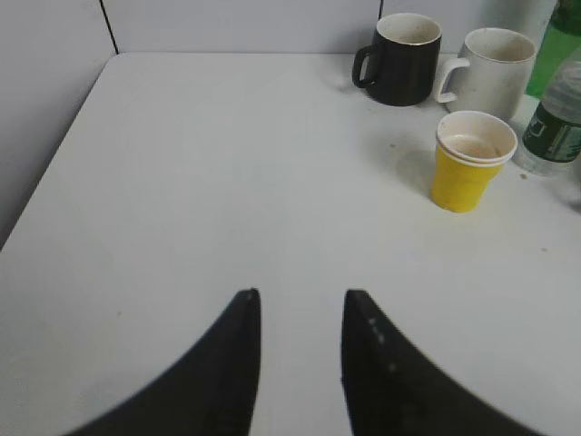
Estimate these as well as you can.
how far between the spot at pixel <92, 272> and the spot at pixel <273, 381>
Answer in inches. 7.6 in.
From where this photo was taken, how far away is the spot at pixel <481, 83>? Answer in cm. 52.4 cm.
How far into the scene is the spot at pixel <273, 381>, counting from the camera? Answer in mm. 337 mm.
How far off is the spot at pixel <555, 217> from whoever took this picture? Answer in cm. 45.6 cm.
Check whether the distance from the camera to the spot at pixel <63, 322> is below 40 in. Yes.
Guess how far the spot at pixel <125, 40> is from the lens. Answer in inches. 26.2 in.
